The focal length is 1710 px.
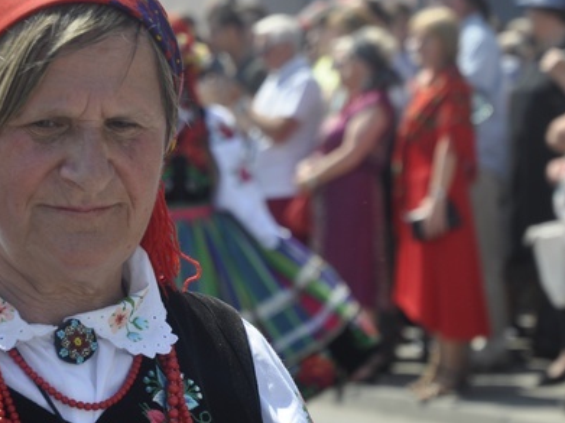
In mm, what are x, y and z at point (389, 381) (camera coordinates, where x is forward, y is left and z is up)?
(9251, -575, -917)

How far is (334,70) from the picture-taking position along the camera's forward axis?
9937mm

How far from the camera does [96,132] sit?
211 cm

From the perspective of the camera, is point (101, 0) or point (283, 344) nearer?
point (101, 0)

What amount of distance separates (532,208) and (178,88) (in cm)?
669

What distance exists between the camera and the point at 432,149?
27.4 ft

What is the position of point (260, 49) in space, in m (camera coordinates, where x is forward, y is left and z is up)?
(9.83, 0.12, 0.93)

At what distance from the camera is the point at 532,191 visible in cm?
874

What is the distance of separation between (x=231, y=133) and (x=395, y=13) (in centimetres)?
374

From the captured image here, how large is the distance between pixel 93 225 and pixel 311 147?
7420mm

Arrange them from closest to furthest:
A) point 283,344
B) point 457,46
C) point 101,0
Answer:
point 101,0 → point 283,344 → point 457,46

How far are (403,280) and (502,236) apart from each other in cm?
73

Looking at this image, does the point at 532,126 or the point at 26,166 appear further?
the point at 532,126

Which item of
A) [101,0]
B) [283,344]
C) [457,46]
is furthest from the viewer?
[457,46]

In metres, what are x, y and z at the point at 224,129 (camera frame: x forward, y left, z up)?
(7.31, 0.25, 0.35)

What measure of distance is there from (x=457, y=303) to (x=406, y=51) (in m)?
2.63

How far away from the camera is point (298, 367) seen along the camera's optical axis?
6.54 metres

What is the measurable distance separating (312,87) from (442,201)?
4.59 ft

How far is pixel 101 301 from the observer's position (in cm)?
221

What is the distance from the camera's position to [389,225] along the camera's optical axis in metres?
9.30

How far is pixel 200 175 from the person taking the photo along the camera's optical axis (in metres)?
7.18

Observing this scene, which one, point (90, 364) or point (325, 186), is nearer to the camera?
point (90, 364)

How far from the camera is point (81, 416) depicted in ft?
6.80
